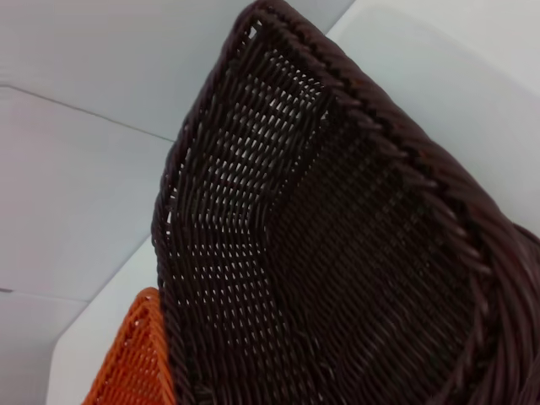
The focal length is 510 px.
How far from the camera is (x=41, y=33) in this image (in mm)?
410

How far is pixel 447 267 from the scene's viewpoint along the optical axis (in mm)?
266

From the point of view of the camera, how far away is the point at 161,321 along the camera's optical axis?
330 millimetres

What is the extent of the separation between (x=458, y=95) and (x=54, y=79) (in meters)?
0.336

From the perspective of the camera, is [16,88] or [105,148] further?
[105,148]

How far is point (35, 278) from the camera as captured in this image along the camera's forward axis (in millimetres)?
729

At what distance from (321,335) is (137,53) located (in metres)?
0.279

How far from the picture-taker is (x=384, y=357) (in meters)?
0.285

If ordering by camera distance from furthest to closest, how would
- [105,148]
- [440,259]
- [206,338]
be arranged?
[105,148] > [206,338] > [440,259]

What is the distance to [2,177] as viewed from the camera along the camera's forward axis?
54.4 centimetres

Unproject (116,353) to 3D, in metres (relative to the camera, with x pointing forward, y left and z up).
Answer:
(0.408, 0.126, -0.119)

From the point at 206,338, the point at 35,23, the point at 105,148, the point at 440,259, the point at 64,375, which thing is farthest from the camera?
the point at 64,375

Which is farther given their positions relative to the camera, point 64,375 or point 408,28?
point 64,375

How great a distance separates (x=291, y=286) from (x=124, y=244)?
0.384 meters

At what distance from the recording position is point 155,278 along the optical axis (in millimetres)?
617

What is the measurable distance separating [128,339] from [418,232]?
24.0 centimetres

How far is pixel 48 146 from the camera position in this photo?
51.5 cm

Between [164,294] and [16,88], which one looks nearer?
[164,294]

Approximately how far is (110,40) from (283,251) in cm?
22.5

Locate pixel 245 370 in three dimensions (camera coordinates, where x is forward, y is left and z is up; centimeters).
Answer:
(30.9, 1.8, -10.1)

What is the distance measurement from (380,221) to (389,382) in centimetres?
9.3

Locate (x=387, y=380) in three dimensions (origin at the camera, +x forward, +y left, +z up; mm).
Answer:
(279, -61, -96)

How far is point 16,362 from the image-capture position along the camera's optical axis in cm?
98.1
